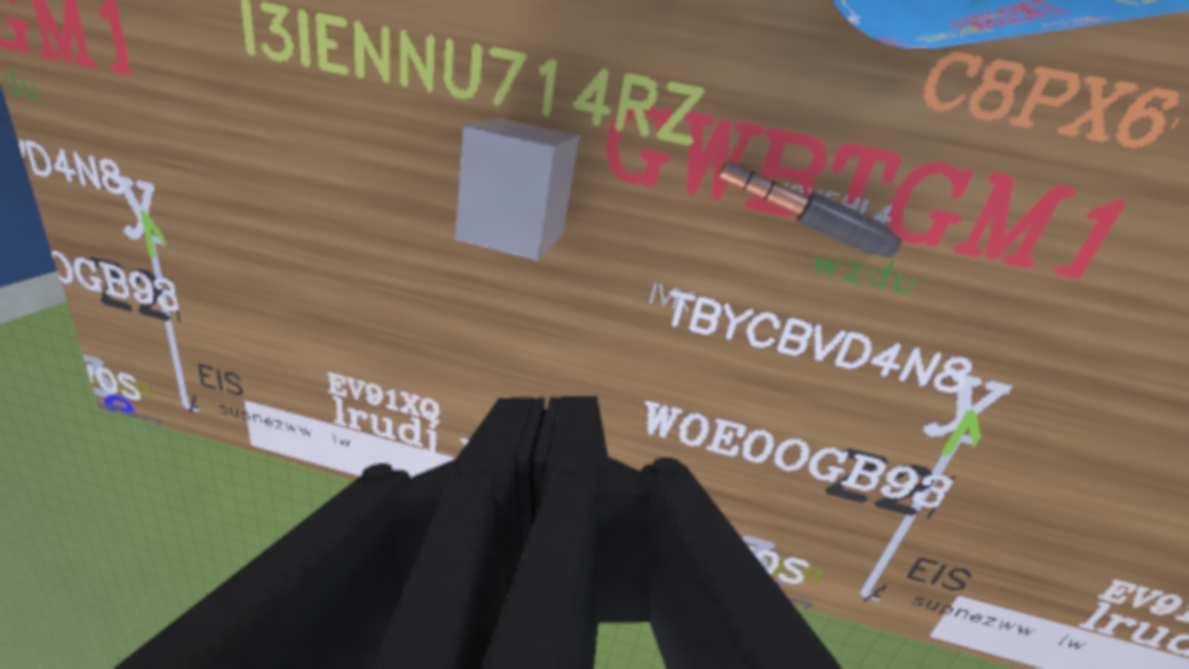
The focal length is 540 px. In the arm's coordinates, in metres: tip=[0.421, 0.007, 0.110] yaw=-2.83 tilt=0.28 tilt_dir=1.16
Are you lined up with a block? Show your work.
Block: at (513, 186)
Going straight down, the gripper lands at: (609, 306)
Error right in the image ≈ -0.022 m
Error up in the image ≈ 0.051 m
Image right, in the arm's axes = (cos(yaw), sin(yaw)) = (cos(-2.83), sin(-2.83)) = (-0.952, -0.307)
Image up, in the arm's axes = (-sin(yaw), cos(yaw)) = (0.307, -0.952)
Move = error right × image right + error up × image up = -0.022 × (-0.952, -0.307) + 0.051 × (0.307, -0.952) = (0.037, -0.042) m
New position = tip + move = (0.421, 0.007) + (0.037, -0.042) = (0.458, -0.035) m
Distance to move = √(0.037² + (-0.042)²) = 0.056 m
Lined up (within 0.02 m)? 0.056 ≥ 0.02, so no
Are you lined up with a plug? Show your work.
Plug: at (818, 212)
Going straight down, the gripper lands at: (609, 306)
Error right in the image ≈ 0.069 m
Error up in the image ≈ 0.040 m
Image right, in the arm's axes = (cos(yaw), sin(yaw)) = (cos(-2.83), sin(-2.83)) = (-0.952, -0.307)
Image up, in the arm's axes = (-sin(yaw), cos(yaw)) = (0.307, -0.952)
Move = error right × image right + error up × image up = 0.069 × (-0.952, -0.307) + 0.040 × (0.307, -0.952) = (-0.053, -0.059) m
New position = tip + move = (0.421, 0.007) + (-0.053, -0.059) = (0.368, -0.052) m
Distance to move = √((-0.053)² + (-0.059)²) = 0.079 m
Lined up (within 0.02 m)? 0.079 ≥ 0.02, so no
